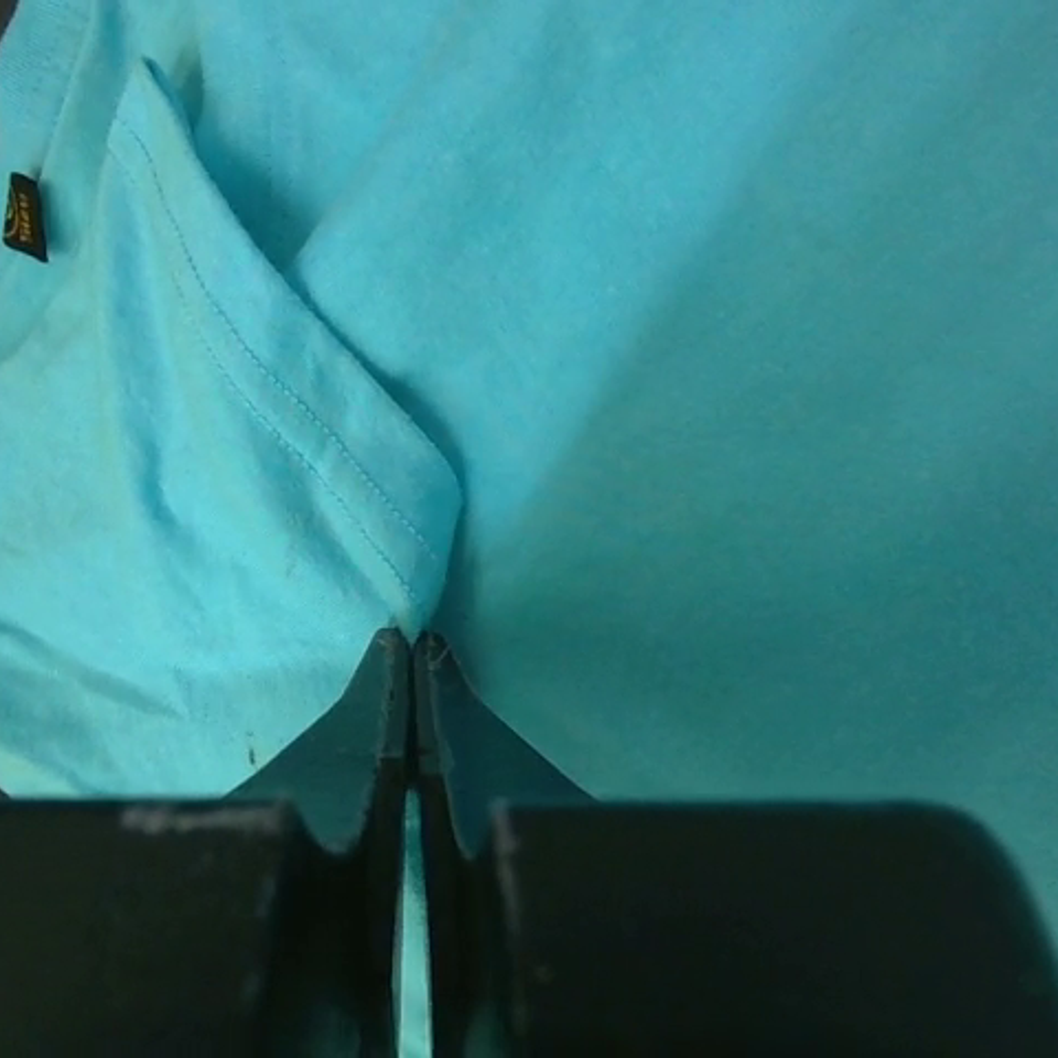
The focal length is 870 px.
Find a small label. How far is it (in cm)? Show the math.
Pixel: (23, 236)
Edge pixels: (16, 174), (26, 255)
Size in pixels = √((26 − 16)² + (255 − 174)²) = 82 px
Real size ≈ 1.8 cm
Depth = focal length × real size ÷ size in pixels = 870 × 1.8 ÷ 82 = 19.1 cm
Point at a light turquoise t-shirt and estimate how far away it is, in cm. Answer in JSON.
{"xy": [655, 351], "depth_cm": 12.5}
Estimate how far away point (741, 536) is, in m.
0.12
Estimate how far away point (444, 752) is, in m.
0.09
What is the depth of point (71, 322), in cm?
18.8
